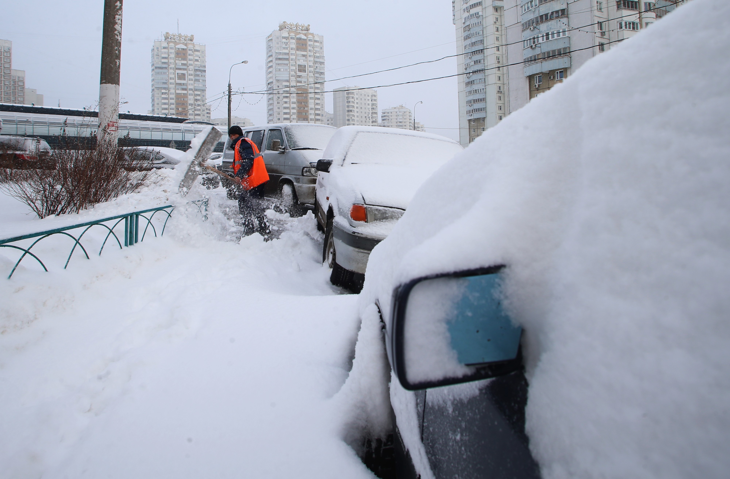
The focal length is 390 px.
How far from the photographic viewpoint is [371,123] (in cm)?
5628

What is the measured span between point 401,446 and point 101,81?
351 inches

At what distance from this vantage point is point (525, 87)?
18.9 m

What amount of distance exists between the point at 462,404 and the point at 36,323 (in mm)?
3337

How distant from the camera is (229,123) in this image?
28250mm

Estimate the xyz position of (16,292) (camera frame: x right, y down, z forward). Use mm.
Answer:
(-2641, 405, 2947)

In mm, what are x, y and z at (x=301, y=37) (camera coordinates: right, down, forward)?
(-7345, -23253, 44750)

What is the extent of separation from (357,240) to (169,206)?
3.43 meters

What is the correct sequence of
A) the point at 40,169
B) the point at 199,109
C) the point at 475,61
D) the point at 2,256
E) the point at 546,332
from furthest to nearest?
the point at 199,109
the point at 475,61
the point at 40,169
the point at 2,256
the point at 546,332

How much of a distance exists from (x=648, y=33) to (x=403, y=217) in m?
0.78

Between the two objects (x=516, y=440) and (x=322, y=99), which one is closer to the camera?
(x=516, y=440)

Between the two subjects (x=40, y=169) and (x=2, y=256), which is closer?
(x=2, y=256)

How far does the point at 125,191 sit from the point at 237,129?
2531 millimetres

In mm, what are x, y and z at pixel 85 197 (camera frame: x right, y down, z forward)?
(-4287, -651, 5961)

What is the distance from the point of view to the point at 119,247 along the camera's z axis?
453 cm

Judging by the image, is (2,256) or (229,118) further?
(229,118)

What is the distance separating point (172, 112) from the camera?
206ft

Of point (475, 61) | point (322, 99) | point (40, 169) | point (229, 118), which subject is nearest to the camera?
point (40, 169)

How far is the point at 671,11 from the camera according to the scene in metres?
0.63

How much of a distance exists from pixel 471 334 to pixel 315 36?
51.3m

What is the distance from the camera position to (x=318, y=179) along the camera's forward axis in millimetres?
5633

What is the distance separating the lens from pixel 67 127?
7.23 metres

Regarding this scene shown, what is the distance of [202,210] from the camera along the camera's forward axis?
6.42m
